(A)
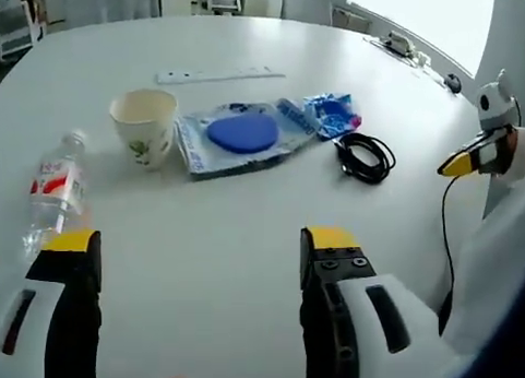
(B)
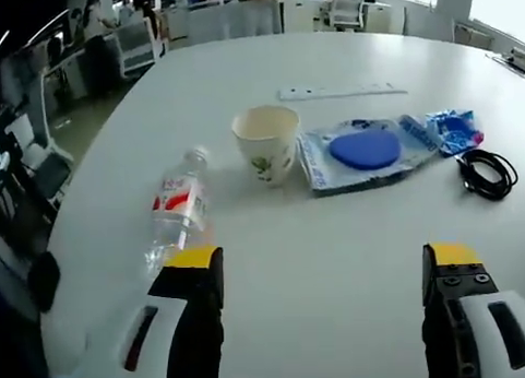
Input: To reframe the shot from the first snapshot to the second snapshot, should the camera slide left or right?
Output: left
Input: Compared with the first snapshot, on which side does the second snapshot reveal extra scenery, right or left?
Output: left
